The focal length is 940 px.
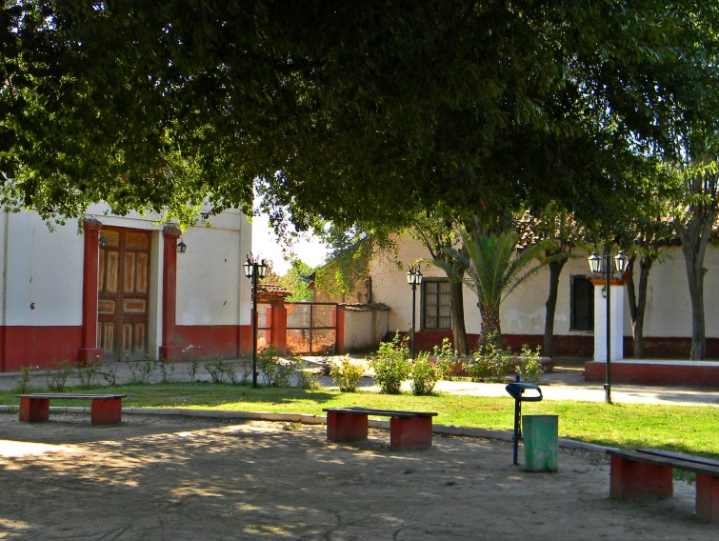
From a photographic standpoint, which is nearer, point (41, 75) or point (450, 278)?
point (41, 75)

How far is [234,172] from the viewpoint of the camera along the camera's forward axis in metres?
11.4

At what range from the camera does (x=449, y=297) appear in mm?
33503

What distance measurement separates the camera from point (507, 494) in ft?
24.8

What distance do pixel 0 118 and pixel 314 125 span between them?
3094mm

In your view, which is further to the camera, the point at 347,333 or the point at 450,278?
the point at 347,333

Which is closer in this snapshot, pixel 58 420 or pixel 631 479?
pixel 631 479

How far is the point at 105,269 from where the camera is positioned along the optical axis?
2451 cm

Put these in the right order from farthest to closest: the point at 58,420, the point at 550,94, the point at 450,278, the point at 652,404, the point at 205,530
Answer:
the point at 450,278 > the point at 652,404 > the point at 58,420 > the point at 550,94 > the point at 205,530

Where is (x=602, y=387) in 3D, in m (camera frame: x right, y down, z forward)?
(5.07, 2.43, 19.57)

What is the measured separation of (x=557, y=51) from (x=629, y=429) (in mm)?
5720

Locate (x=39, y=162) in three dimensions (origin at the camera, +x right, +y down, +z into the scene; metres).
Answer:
(-3.38, -1.14, 10.05)

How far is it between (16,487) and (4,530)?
5.32ft

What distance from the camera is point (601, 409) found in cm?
1442

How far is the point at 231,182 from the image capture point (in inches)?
467

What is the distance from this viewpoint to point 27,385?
58.8 ft

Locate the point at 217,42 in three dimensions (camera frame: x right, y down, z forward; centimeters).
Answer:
(-113, -181, 751)

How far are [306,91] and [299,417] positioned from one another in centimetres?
494

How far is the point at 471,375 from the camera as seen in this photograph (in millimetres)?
20838

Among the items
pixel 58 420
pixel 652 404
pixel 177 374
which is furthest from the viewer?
pixel 177 374

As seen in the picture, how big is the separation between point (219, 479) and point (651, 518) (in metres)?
3.64

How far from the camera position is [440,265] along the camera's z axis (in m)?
26.7

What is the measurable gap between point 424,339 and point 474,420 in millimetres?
20874
